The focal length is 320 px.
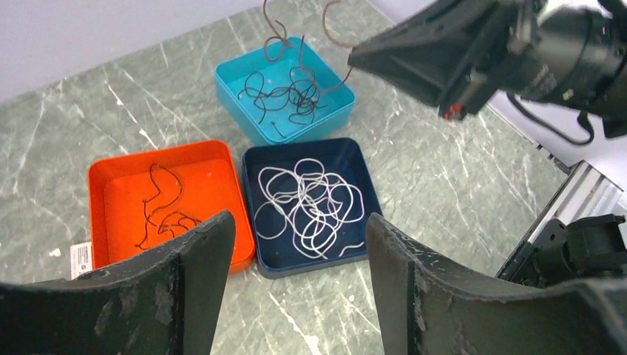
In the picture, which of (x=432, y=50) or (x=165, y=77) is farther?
(x=165, y=77)

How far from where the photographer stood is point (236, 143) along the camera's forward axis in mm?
534

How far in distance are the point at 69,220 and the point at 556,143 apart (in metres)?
0.91

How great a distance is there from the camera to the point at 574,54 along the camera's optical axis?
18.2 cm

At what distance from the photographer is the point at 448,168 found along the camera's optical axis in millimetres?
592

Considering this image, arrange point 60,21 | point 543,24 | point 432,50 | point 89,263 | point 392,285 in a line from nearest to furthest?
point 392,285, point 543,24, point 432,50, point 89,263, point 60,21

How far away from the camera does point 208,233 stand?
0.11 m

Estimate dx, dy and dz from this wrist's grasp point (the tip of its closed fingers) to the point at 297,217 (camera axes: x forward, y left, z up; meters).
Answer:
(0.338, 0.017, -0.041)

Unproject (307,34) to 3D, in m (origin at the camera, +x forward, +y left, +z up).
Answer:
(0.688, 0.010, 0.314)

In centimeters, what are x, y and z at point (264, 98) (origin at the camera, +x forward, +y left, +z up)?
(58.2, 8.8, 14.7)

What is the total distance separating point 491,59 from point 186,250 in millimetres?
203

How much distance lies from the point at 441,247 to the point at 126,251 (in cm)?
46.8

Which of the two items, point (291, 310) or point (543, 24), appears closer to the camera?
point (543, 24)

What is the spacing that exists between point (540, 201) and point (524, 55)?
1.769 ft

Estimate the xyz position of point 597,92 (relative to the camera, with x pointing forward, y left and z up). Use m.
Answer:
(0.192, -0.173, 0.053)

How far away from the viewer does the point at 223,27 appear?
0.65 m

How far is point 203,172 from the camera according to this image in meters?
0.50

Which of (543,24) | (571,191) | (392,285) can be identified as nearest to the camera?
(392,285)

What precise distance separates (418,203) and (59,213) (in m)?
0.54

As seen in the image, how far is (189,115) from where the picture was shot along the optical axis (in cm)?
54.2

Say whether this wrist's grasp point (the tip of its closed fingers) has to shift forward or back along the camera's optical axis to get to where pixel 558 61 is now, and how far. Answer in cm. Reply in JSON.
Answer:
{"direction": "forward", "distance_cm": 3.6}

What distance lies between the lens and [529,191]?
60.3 centimetres

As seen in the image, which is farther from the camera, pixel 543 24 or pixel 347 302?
pixel 347 302

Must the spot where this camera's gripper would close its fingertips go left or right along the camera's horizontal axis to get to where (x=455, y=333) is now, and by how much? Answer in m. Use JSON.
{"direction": "right", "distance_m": 0.032}

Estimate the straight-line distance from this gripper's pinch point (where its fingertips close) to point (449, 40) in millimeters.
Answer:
148

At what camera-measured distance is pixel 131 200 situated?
0.46 m

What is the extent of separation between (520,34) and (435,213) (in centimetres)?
41.8
